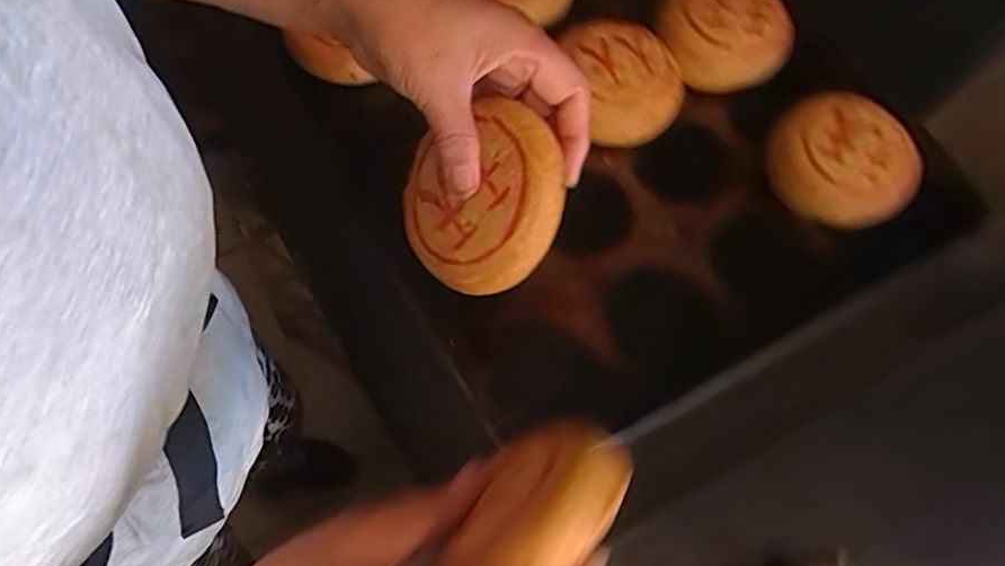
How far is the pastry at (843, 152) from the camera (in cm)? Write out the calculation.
Endpoints: (764, 160), (922, 160)
Actual size ≈ 11.5 cm
Size in the image = 922 - 764 = 158 px
Focal length ≈ 650 px
Distance = focal length × actual size / size in the image = 650 × 11.5 / 158 = 47.3 cm
